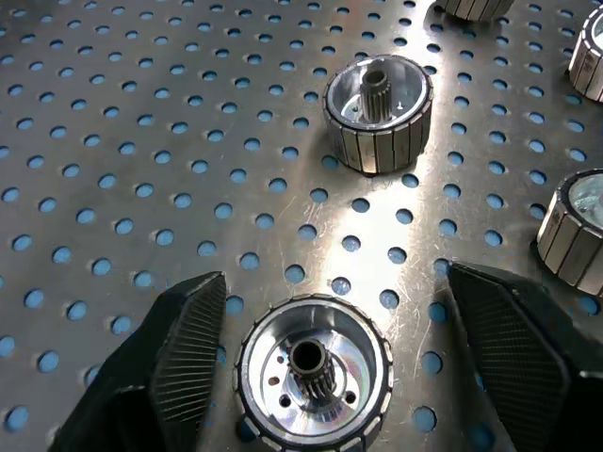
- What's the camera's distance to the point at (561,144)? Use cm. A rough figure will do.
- 14 cm
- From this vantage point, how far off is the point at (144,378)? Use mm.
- 61 mm
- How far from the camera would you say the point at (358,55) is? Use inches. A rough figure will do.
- 7 in
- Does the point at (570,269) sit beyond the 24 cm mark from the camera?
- Nope
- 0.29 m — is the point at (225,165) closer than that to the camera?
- Yep
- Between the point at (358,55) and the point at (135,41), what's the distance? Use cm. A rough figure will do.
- 11 cm
